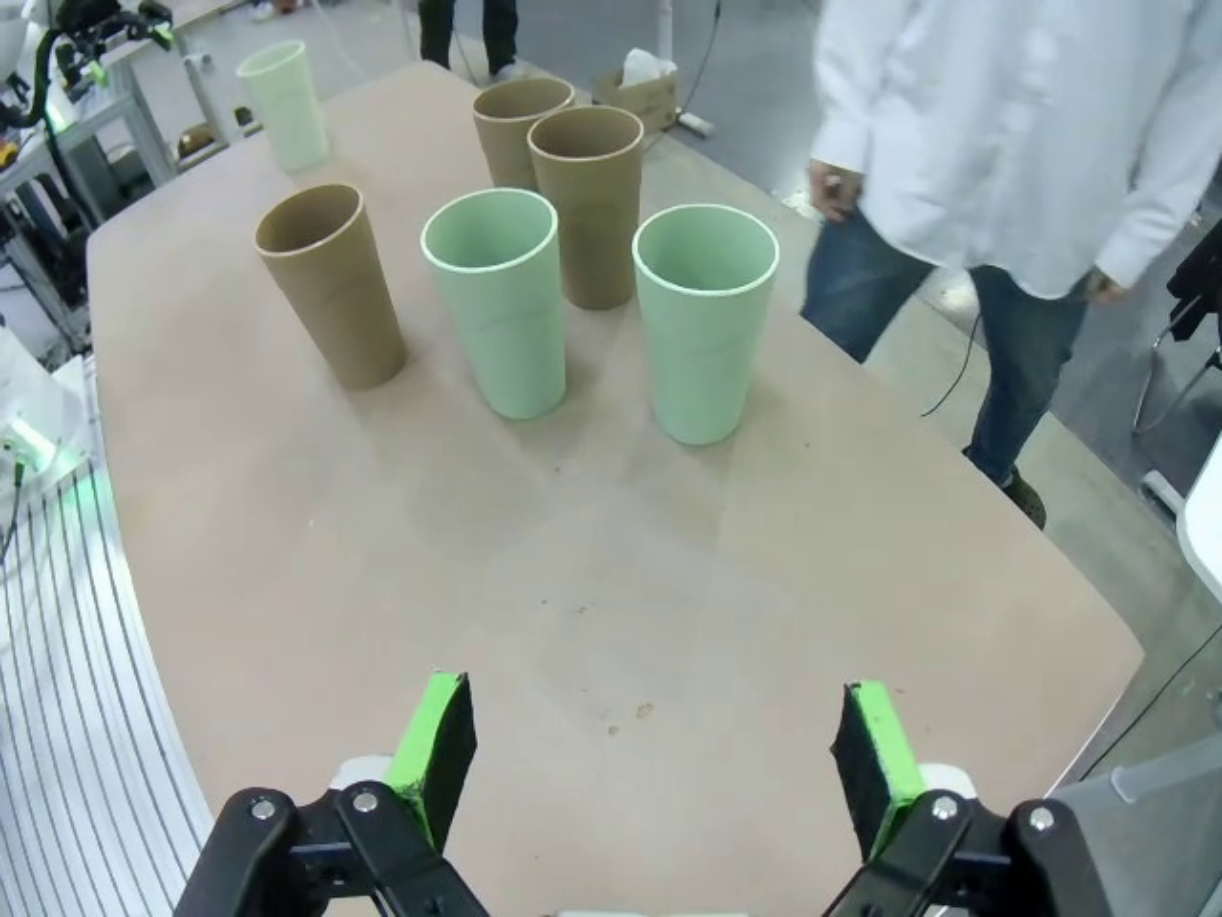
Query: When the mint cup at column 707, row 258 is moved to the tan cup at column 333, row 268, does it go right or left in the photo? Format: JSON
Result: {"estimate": "left"}
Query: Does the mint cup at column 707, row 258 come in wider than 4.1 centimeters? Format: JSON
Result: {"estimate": true}
